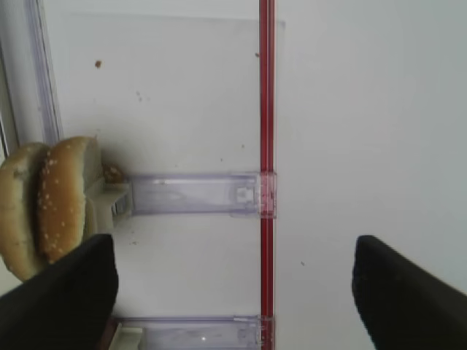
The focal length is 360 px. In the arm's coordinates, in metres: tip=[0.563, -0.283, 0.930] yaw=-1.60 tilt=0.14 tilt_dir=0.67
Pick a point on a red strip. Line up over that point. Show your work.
Red strip: pixel (268, 278)
Spot straight below the gripper: (252, 151)
Offset right in the picture ≈ 0.015 m
Offset up in the picture ≈ -0.111 m
Picture right, in the arm's axes = (cos(yaw), sin(yaw)) = (cos(-1.60), sin(-1.60)) = (-0.029, -1.000)
Picture up, in the arm's axes = (-sin(yaw), cos(yaw)) = (1.000, -0.029)
Move = offset right × picture right + offset up × picture up = 0.015 × (-0.029, -1.000) + (-0.111) × (1.000, -0.029) = (-0.111, -0.012) m
Target = tip + move = (0.563, -0.283) + (-0.111, -0.012) = (0.452, -0.295) m
Length of the move = √((-0.111)² + (-0.012)²) = 0.112 m
Lined up before moving (within 0.02 m)? 0.112 ≥ 0.02, so no
